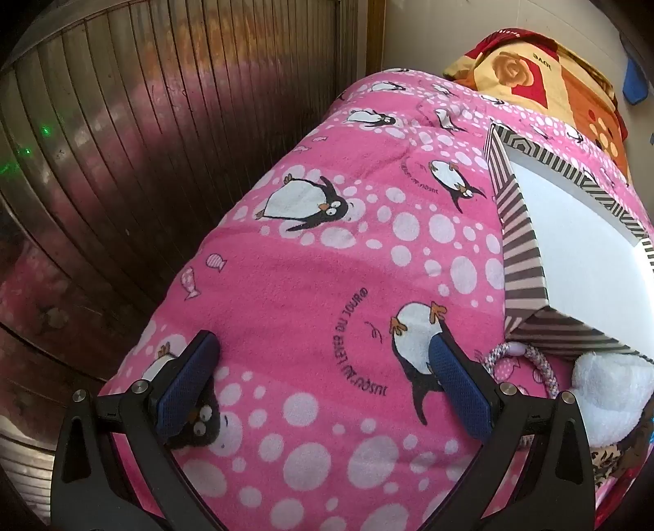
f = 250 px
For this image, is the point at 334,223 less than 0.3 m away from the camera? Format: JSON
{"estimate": true}
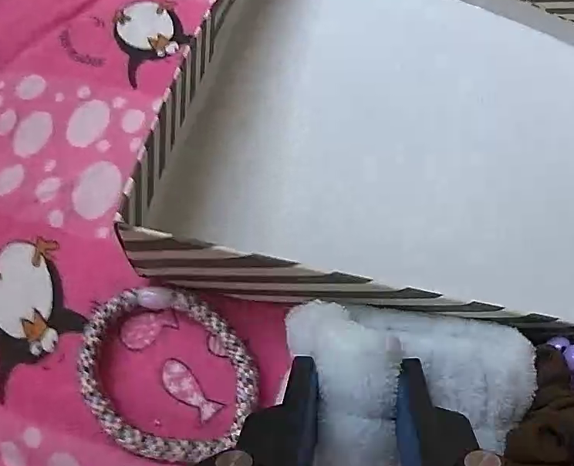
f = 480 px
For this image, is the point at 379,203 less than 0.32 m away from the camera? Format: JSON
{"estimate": true}
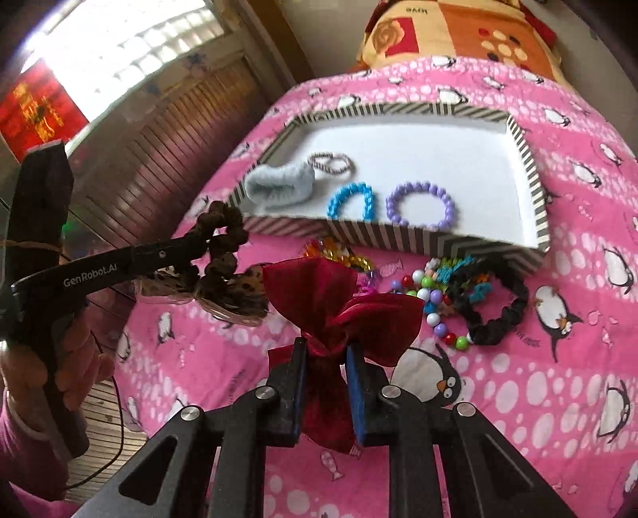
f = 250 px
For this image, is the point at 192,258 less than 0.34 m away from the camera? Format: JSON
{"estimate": true}
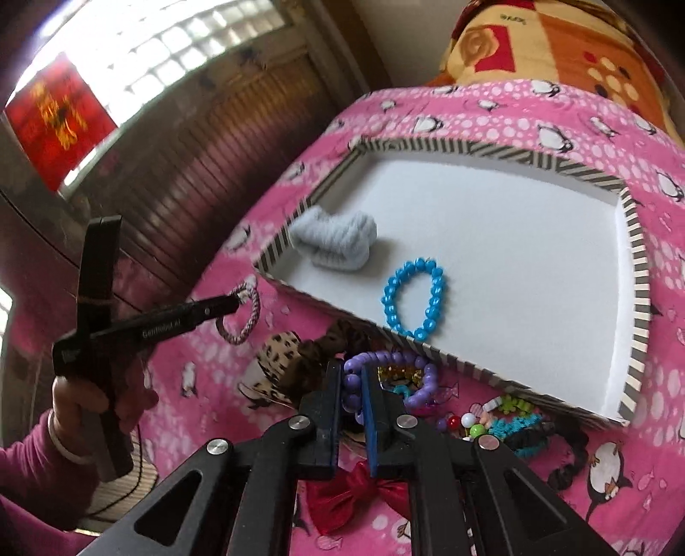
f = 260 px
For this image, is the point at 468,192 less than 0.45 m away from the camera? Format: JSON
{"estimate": true}
